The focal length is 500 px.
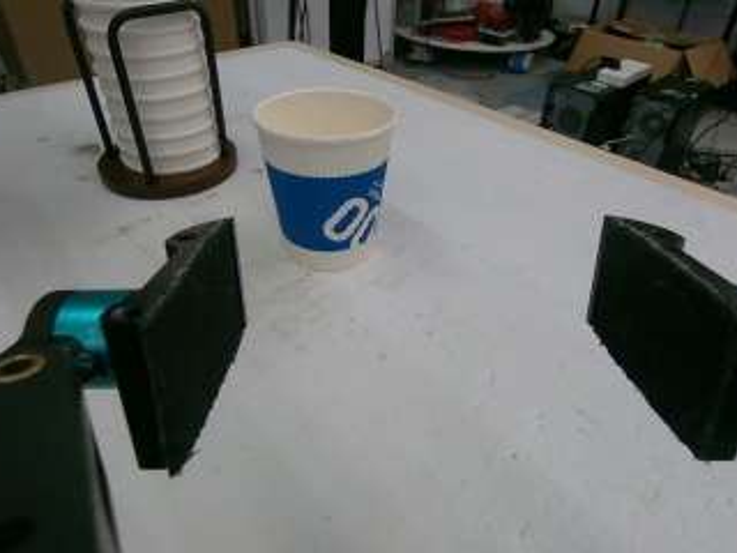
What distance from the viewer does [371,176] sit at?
280mm

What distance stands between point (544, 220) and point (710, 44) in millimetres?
2477

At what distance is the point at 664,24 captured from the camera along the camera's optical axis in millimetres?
2903

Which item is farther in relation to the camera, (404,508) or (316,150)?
(316,150)

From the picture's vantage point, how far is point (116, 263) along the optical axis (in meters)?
0.32

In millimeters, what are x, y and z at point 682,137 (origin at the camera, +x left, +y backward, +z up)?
(-1060, -1655, 470)

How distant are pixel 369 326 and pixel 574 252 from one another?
0.519 feet

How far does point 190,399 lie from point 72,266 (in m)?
0.28

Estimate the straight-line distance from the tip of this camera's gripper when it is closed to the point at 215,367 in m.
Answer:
0.04

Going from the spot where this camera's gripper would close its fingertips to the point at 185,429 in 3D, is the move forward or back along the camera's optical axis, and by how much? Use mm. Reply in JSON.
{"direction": "back", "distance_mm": 28}

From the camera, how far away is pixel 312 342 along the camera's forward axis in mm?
268

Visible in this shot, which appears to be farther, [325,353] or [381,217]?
[381,217]

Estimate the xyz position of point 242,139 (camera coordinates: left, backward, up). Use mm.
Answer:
(117, -468, 128)

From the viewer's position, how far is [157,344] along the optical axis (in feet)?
0.25

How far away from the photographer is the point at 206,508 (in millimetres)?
197

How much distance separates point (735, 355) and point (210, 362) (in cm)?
8.6

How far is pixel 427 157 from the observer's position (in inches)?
17.67

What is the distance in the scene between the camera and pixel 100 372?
3.11 inches

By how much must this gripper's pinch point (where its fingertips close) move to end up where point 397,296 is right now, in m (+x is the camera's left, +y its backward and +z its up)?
(-0.006, -0.186, -0.005)

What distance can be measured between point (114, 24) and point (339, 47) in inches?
55.06

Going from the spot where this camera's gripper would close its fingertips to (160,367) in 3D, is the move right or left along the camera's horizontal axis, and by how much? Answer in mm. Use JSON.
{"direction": "left", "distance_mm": 42}

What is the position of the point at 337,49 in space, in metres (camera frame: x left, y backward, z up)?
(0.098, -1.590, 0.723)

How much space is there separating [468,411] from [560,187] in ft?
0.82

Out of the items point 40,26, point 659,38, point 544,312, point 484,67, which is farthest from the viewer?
point 484,67

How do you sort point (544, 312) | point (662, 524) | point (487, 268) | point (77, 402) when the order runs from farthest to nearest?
1. point (487, 268)
2. point (544, 312)
3. point (662, 524)
4. point (77, 402)

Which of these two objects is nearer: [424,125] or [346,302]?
[346,302]

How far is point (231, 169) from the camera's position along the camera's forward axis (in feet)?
1.35
